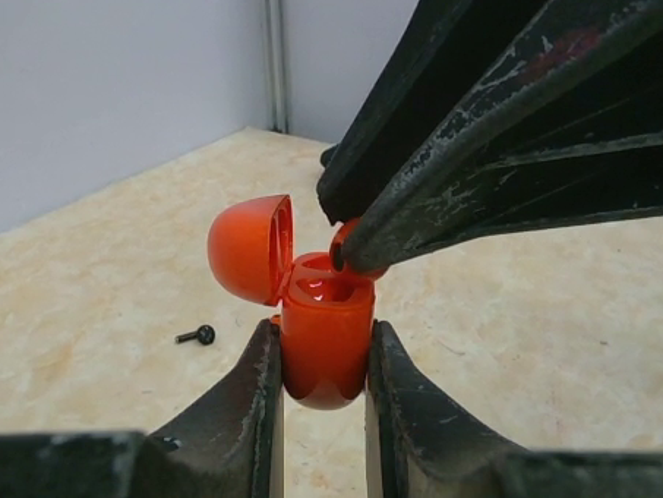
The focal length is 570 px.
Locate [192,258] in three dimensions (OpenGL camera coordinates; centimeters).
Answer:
(-14.4, -1.0, -59.1)

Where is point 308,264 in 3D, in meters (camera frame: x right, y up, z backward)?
(-0.006, -0.004, -0.134)

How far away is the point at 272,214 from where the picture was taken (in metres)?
0.123

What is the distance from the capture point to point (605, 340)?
46.8cm

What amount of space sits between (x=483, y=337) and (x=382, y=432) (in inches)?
15.75

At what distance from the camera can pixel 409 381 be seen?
99 mm

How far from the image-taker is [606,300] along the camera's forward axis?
0.517 metres

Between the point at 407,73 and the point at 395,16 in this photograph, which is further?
the point at 395,16

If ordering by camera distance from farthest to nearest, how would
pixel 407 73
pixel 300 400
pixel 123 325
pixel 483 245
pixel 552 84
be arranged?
pixel 483 245
pixel 123 325
pixel 300 400
pixel 407 73
pixel 552 84

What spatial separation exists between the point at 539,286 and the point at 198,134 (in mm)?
562

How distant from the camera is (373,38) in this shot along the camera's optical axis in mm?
846

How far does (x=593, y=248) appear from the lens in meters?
0.597

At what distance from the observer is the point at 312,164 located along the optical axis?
2.665 feet

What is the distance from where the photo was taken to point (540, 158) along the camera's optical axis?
99mm

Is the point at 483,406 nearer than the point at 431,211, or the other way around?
the point at 431,211

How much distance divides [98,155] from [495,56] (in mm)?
717

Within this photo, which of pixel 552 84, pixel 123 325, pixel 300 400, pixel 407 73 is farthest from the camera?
pixel 123 325

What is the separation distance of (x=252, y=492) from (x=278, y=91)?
0.947 m

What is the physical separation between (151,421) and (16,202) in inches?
15.53

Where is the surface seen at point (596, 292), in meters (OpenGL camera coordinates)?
(0.246, -0.040, -0.529)

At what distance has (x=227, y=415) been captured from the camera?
0.279 ft

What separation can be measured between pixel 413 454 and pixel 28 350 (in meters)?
0.478

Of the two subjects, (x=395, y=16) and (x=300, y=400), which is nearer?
(x=300, y=400)
